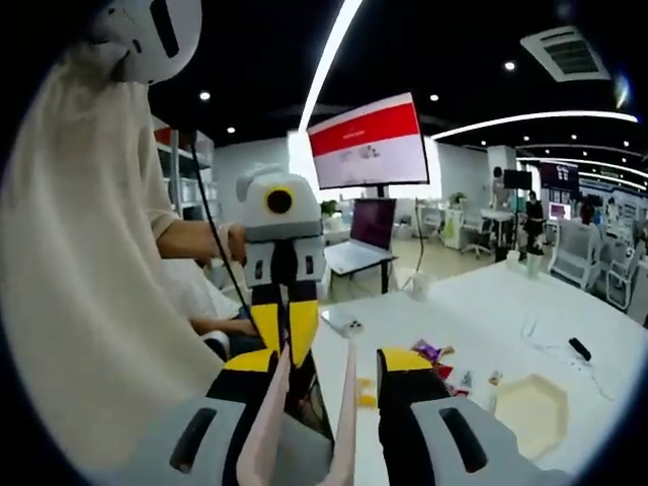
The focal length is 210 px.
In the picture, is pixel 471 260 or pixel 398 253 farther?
pixel 398 253

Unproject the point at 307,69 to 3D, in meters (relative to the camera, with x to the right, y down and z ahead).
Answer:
(-0.278, -2.456, 2.117)

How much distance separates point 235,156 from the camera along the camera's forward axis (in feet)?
13.440

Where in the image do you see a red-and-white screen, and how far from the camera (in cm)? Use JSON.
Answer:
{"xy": [367, 142], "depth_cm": 78.3}

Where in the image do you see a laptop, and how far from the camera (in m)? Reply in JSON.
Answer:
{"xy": [370, 228], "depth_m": 1.001}

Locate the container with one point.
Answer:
(532,404)

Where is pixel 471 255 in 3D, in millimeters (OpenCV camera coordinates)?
(2533, 84, 3184)

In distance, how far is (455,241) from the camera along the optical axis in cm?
352.3

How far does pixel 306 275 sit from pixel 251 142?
16.053 feet

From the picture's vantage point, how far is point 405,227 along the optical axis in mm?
4685

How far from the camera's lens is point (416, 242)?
4.331 meters

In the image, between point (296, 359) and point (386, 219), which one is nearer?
point (296, 359)

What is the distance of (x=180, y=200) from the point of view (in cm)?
158.6

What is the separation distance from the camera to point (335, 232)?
85.34 inches

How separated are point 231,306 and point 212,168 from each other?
2772 mm

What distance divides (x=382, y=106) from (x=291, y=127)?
414.3cm

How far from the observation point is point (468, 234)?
3.383 metres

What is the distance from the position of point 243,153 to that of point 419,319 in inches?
186.49

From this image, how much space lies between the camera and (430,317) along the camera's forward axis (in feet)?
1.957

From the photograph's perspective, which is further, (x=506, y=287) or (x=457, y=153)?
(x=457, y=153)
